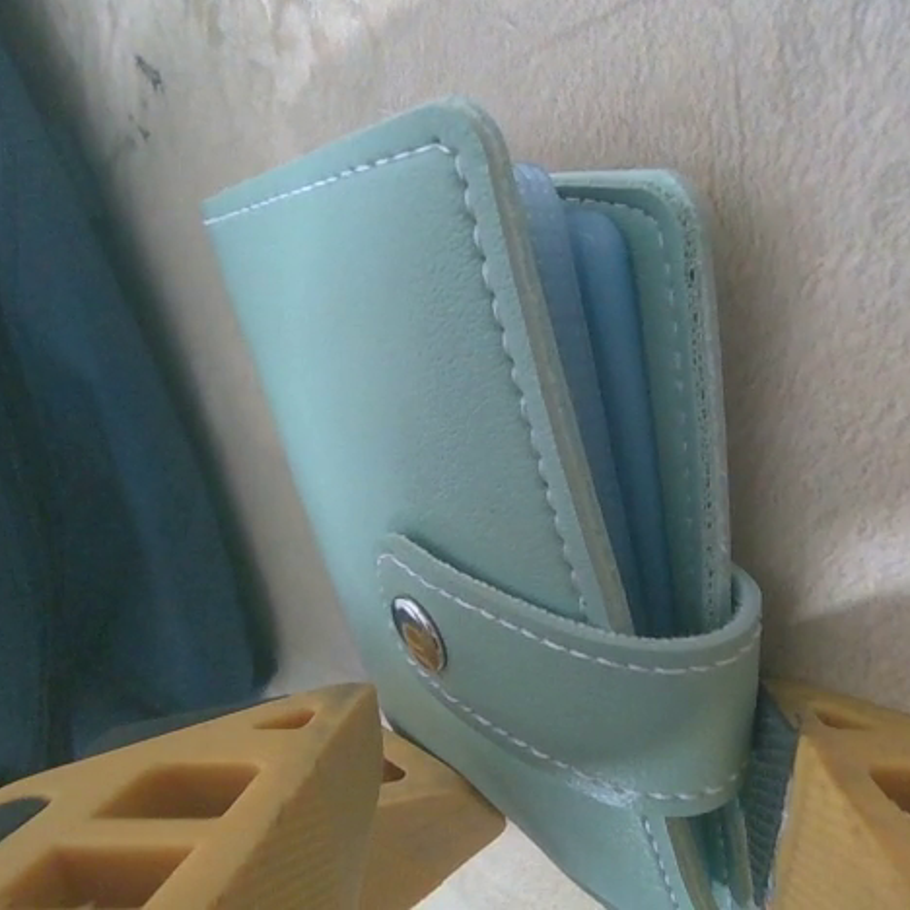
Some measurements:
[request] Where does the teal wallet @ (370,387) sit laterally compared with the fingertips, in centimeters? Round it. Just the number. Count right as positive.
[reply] -2
